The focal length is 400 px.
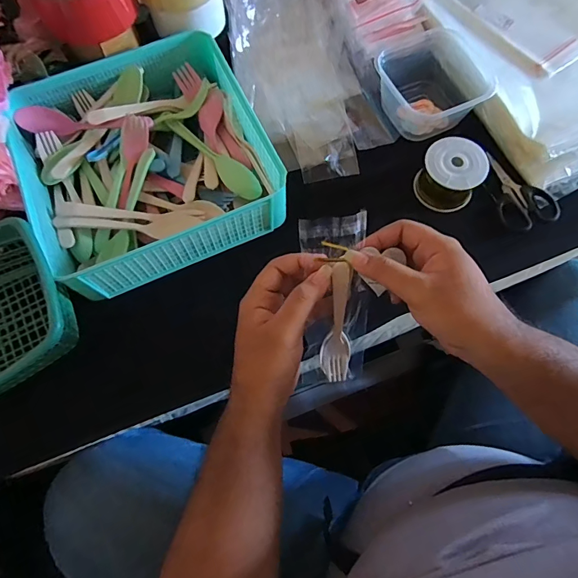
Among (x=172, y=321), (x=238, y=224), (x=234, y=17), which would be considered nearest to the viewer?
(x=238, y=224)

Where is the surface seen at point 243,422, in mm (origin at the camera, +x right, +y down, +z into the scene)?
(-37, 109, 330)

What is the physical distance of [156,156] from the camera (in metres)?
0.450

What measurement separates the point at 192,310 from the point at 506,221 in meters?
0.473

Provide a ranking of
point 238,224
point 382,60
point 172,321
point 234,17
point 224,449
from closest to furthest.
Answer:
point 224,449
point 238,224
point 382,60
point 234,17
point 172,321

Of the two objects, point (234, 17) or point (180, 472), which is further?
point (234, 17)

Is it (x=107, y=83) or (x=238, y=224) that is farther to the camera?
(x=107, y=83)

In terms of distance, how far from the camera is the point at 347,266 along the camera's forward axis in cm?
33.8

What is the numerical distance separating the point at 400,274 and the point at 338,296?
0.212 feet

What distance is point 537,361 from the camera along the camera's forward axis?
0.293 metres

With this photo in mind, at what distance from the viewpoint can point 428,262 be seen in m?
0.318

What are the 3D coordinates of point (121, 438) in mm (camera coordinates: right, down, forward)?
(-196, 174, 473)

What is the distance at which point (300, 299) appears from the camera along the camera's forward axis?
0.318m

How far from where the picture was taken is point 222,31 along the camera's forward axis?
0.510m

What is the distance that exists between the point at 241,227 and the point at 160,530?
32.1cm

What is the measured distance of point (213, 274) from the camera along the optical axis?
2.240 feet

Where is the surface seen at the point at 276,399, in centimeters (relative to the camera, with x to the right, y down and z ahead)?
(-1.0, 9.1, 33.5)

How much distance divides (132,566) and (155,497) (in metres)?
0.061

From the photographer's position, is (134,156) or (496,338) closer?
(496,338)

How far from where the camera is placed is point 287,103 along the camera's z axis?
520 millimetres

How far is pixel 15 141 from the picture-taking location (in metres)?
0.428

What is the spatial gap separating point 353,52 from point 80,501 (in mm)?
604

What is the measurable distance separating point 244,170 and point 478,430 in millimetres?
401
